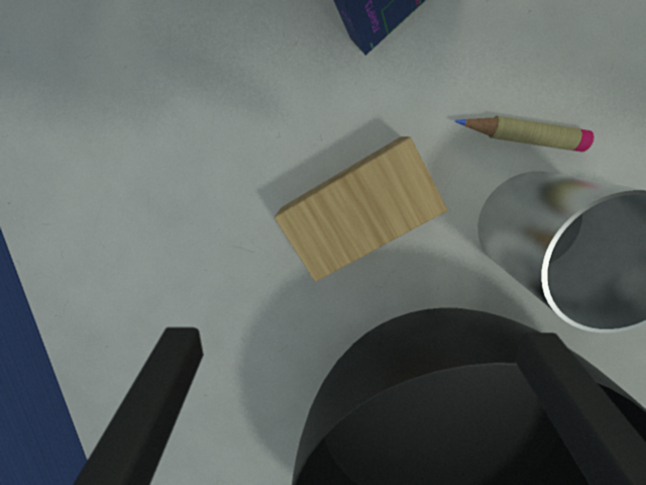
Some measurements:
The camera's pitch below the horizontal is 73 deg.
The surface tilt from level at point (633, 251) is 90 deg.
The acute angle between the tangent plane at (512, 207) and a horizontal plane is 90 deg.
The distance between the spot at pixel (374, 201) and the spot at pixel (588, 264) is 16.3 cm.
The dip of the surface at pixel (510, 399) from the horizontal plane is 0 deg.
